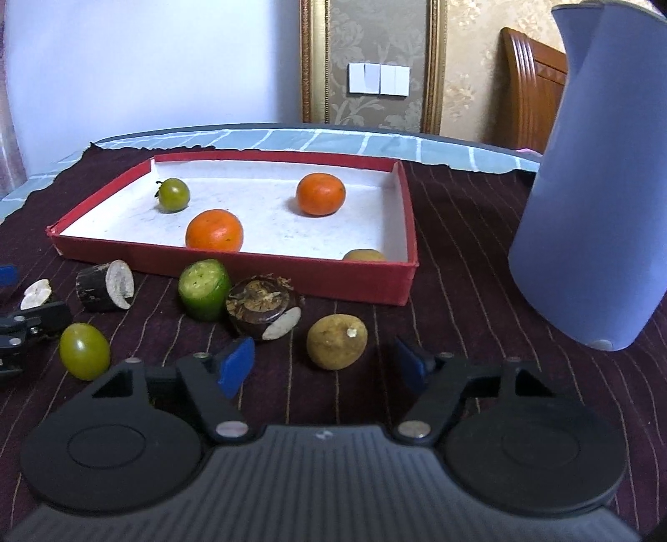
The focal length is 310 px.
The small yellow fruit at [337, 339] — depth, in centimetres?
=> The depth is 15 cm.
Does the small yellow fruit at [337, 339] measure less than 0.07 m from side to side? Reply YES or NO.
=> YES.
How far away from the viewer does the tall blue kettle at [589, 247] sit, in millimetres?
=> The depth is 139 mm.
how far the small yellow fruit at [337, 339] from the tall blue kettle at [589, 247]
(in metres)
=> Around 0.16 m.
